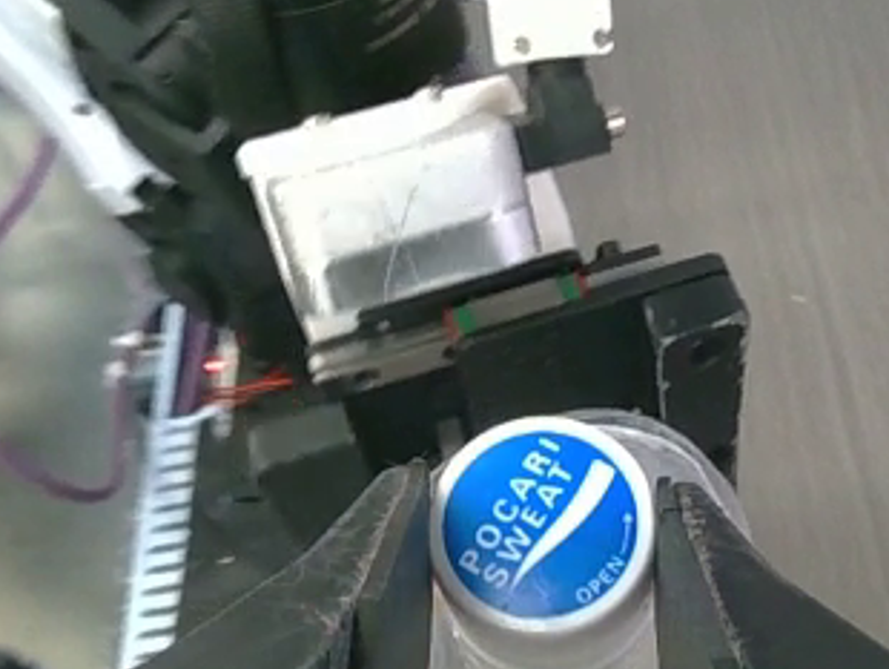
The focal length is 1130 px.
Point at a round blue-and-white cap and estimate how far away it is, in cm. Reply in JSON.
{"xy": [546, 518], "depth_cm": 13.6}
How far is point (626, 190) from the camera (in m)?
0.616
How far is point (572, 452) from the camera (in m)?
0.140
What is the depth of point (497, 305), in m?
0.233
